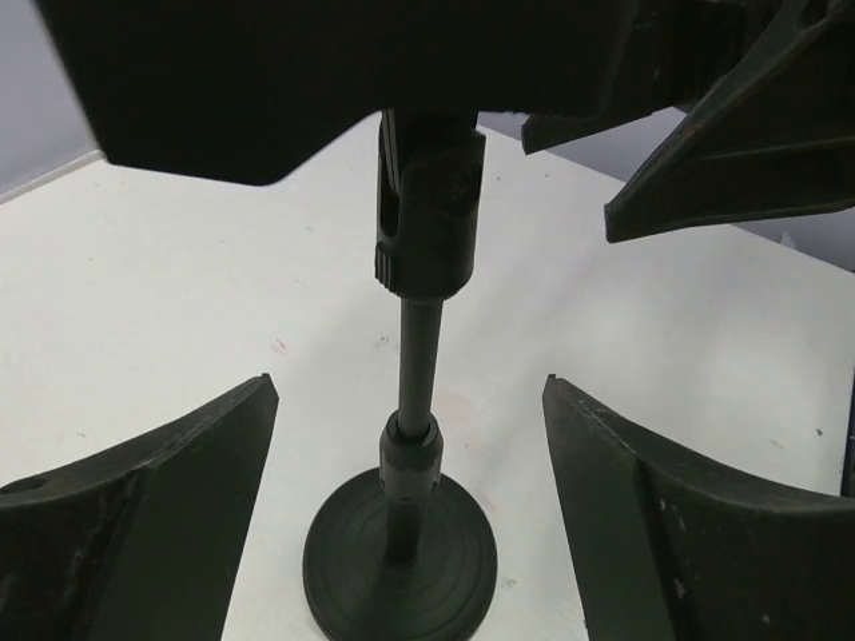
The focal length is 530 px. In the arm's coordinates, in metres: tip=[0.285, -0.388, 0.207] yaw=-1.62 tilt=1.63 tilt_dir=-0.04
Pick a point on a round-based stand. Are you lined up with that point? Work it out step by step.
Round-based stand: at (364, 597)
Where the gripper would land if lowered vertically: (408, 392)
Gap right in the picture ≈ -0.016 m
Gap up in the picture ≈ -0.004 m
Picture right, in the arm's axes = (cos(yaw), sin(yaw)) = (cos(-1.62), sin(-1.62)) = (-0.049, -0.999)
Picture up, in the arm's axes = (-sin(yaw), cos(yaw)) = (0.999, -0.049)
Move = gap right · picture right + gap up · picture up = -0.016 · (-0.049, -0.999) + (-0.004) · (0.999, -0.049) = (-0.003, 0.016) m
New position = tip + move = (0.285, -0.388) + (-0.003, 0.016) = (0.282, -0.372) m
Length of the move = √((-0.003)² + 0.016²) = 0.016 m
Lined up (within 0.02 m)? 0.016 < 0.02, so yes
